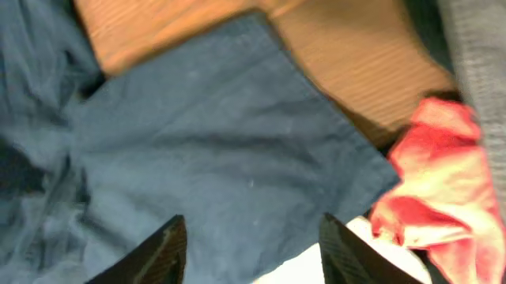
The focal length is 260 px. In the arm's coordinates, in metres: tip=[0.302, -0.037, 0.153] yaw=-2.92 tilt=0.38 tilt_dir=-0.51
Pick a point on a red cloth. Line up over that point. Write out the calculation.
Red cloth: at (436, 215)
Spot straight below the gripper: (299, 149)
Error right in the picture ≈ 0.113 m
Error up in the picture ≈ -0.042 m
Picture right, in the arm's axes = (cos(yaw), sin(yaw)) = (cos(-2.92), sin(-2.92)) = (-0.976, -0.220)
Picture up, in the arm's axes = (-sin(yaw), cos(yaw)) = (0.220, -0.976)
Move = error right × picture right + error up × picture up = 0.113 × (-0.976, -0.220) + (-0.042) × (0.220, -0.976) = (-0.120, 0.016) m
Target = tip + move = (0.302, -0.037) + (-0.120, 0.016) = (0.182, -0.021) m
Distance to move = √((-0.120)² + 0.016²) = 0.121 m
Lined up before moving (within 0.02 m)? 0.121 ≥ 0.02, so no
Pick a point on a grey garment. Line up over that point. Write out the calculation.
Grey garment: at (215, 142)
Spot straight below the gripper: (299, 149)
Error right in the picture ≈ -0.089 m
Error up in the picture ≈ 0.002 m
Picture right, in the arm's axes = (cos(yaw), sin(yaw)) = (cos(-2.92), sin(-2.92)) = (-0.976, -0.220)
Picture up, in the arm's axes = (-sin(yaw), cos(yaw)) = (0.220, -0.976)
Move = error right × picture right + error up × picture up = -0.089 × (-0.976, -0.220) + 0.002 × (0.220, -0.976) = (0.087, 0.018) m
Target = tip + move = (0.302, -0.037) + (0.087, 0.018) = (0.389, -0.019) m
Distance to move = √(0.087² + 0.018²) = 0.089 m
Lined up before moving (within 0.02 m)? 0.089 ≥ 0.02, so no
